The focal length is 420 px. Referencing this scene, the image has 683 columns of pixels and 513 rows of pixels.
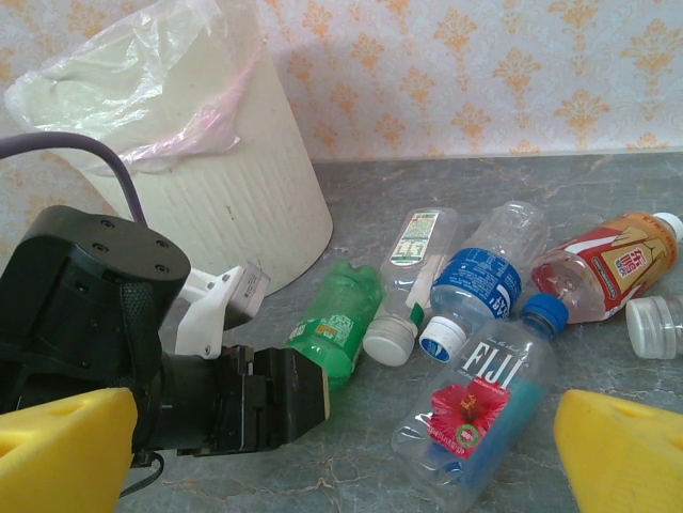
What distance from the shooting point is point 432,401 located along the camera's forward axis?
0.26 m

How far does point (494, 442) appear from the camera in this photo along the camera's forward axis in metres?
0.24

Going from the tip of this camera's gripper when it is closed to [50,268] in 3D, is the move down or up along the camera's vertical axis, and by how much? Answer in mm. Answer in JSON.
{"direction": "up", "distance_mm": 29}

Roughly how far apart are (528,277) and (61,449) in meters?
0.34

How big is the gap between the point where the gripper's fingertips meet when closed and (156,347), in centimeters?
13.9

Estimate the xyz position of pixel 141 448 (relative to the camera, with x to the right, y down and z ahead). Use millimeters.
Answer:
(-110, 105, 222)

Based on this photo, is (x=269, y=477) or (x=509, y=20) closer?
(x=269, y=477)

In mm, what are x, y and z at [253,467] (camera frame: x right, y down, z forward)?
(-74, 172, 332)

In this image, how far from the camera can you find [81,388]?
0.20m

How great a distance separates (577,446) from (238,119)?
38.1 centimetres

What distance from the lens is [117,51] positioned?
32.6 centimetres

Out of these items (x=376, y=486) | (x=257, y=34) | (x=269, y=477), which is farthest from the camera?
(x=257, y=34)

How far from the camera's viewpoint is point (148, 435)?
0.730 ft

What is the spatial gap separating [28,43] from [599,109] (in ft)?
2.43

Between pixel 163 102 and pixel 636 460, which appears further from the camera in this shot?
pixel 163 102

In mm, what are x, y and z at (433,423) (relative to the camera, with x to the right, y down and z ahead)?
(53, 103, 252)

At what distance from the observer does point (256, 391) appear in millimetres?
247

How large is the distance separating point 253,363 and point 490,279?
0.19 m

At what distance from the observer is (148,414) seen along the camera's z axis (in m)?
0.22

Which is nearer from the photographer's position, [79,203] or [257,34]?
[257,34]

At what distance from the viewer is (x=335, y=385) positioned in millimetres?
343

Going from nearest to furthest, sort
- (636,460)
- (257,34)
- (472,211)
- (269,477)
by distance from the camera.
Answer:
1. (636,460)
2. (269,477)
3. (257,34)
4. (472,211)

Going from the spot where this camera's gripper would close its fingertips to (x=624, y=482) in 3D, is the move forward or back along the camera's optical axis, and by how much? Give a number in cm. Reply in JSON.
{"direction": "back", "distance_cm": 2.2}

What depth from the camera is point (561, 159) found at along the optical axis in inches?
20.08

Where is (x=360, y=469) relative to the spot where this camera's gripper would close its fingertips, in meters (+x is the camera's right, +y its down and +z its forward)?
(0.010, 0.122, 0.208)

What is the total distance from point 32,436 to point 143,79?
0.34 m

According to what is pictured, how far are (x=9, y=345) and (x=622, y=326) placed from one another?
37.8 centimetres
